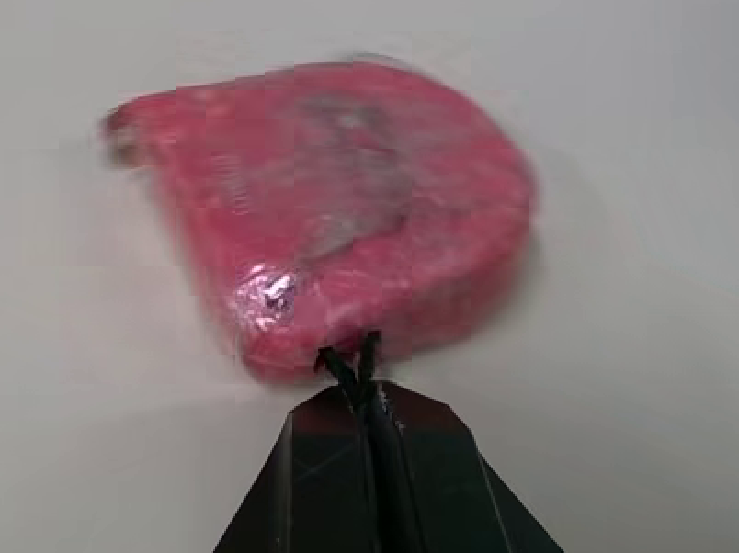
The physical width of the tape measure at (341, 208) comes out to 6cm.
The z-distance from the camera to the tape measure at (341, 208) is 10cm.
